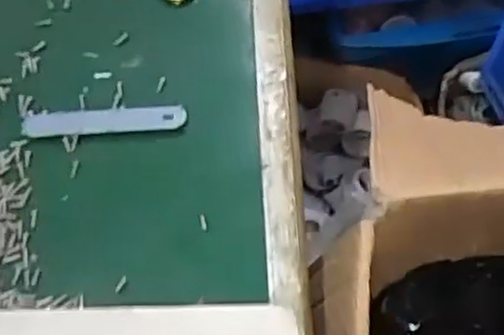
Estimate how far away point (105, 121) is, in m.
0.43
